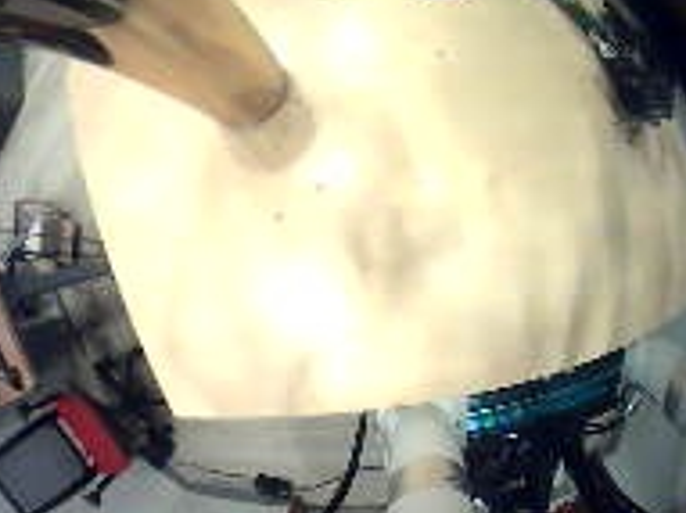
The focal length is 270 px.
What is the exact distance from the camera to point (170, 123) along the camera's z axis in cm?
30.8

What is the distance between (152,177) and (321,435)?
1277 mm

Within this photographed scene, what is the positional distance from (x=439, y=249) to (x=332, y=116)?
0.605 feet

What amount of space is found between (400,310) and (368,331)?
0.045 meters

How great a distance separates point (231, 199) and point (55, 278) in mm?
1008

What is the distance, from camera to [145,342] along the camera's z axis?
1.151 feet

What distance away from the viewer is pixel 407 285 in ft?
1.026

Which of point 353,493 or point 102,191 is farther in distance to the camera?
point 353,493

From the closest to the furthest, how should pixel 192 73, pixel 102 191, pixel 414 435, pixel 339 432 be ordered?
pixel 192 73, pixel 414 435, pixel 102 191, pixel 339 432

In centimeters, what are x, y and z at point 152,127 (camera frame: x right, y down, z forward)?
(-25.1, -20.4, 31.0)

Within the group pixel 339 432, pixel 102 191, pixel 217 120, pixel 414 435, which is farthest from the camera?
pixel 339 432

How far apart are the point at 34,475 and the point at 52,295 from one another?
1271 millimetres

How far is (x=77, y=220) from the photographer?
1.108 m

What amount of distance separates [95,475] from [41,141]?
227.9 centimetres

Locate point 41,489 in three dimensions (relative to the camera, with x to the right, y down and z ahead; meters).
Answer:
(-1.382, 1.128, 0.388)

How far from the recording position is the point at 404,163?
299 millimetres

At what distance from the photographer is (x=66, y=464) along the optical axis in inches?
24.04

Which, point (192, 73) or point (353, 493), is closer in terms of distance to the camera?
point (192, 73)

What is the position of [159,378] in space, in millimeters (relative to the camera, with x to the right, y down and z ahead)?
(-311, 211, 358)

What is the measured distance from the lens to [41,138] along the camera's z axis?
105.1 cm

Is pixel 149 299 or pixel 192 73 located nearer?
pixel 192 73

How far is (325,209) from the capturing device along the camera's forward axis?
310mm

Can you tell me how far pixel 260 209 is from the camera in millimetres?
314
